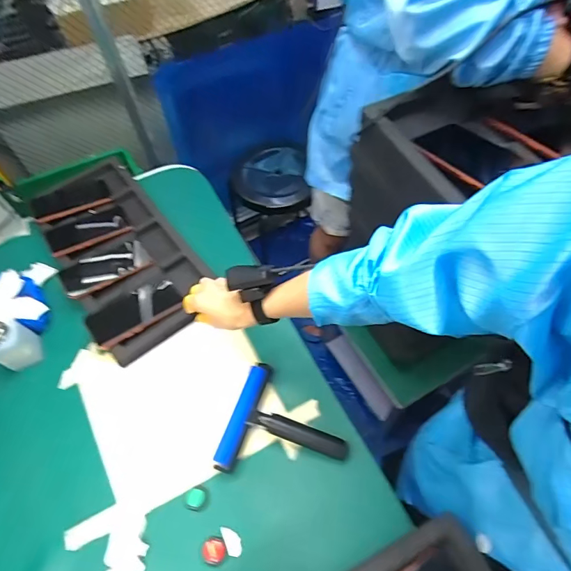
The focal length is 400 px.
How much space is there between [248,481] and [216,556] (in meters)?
0.096

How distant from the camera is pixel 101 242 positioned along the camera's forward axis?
77.7cm

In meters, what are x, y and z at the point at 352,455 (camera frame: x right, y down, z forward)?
(0.095, 0.244, 0.569)

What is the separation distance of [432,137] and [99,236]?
623 mm

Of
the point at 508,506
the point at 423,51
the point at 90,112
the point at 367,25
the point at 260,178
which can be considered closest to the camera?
the point at 508,506

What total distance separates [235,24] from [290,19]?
0.185m

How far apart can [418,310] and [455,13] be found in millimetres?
350

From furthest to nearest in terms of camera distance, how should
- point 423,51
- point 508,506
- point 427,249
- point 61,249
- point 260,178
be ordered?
point 260,178, point 61,249, point 423,51, point 508,506, point 427,249

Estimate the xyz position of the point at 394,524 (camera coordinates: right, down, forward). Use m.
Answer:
(0.145, 0.319, 0.530)

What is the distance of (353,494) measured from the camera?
553 mm

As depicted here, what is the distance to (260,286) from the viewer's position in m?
0.505

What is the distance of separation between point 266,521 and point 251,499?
0.115ft

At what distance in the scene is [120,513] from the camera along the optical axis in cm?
55.4

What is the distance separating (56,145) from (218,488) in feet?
3.219

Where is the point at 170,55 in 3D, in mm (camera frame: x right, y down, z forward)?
(-303, -605, 1046)

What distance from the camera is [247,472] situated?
0.578 metres

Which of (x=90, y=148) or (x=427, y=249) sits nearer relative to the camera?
(x=427, y=249)

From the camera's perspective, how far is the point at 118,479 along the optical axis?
577 mm

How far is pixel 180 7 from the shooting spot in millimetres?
1488

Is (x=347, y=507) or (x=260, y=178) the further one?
(x=260, y=178)

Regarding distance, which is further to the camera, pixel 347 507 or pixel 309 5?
pixel 309 5

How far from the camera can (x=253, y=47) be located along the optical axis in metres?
1.262

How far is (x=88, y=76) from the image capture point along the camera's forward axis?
3.054ft
